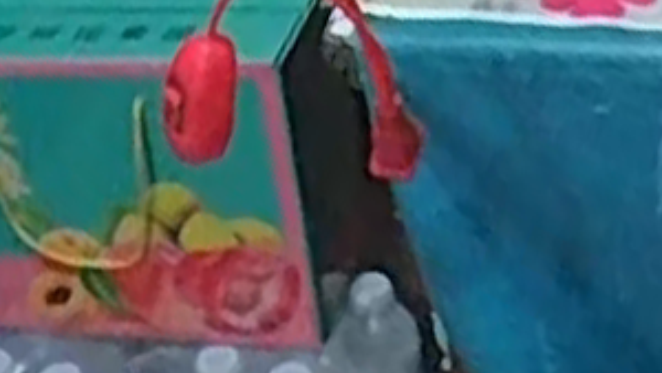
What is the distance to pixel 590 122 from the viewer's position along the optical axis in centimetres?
82.4

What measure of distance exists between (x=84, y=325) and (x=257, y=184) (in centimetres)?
19.2

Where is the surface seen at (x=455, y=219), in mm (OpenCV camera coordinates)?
(73, 19, 900)

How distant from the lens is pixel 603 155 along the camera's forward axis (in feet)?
2.742

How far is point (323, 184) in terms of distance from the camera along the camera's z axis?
110.1 cm

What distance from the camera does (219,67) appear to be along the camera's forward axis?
0.582 m

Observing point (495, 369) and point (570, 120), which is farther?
point (495, 369)

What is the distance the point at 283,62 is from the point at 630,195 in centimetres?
26.3

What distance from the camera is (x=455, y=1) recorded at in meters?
0.857

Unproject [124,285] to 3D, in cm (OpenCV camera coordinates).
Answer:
(-14.4, 6.9, 109.3)

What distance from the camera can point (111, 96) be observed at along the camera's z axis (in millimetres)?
1002

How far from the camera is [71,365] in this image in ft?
3.671

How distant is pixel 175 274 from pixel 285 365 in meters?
0.100

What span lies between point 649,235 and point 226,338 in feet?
1.161

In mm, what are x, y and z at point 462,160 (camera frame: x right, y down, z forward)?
(74, -15, 870)

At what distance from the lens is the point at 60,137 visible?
1.035 metres

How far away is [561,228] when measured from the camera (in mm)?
880

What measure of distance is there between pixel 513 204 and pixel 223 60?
33.5cm

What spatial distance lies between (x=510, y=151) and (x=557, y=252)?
2.94 inches

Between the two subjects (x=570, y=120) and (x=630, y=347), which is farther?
(x=630, y=347)

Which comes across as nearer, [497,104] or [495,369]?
[497,104]
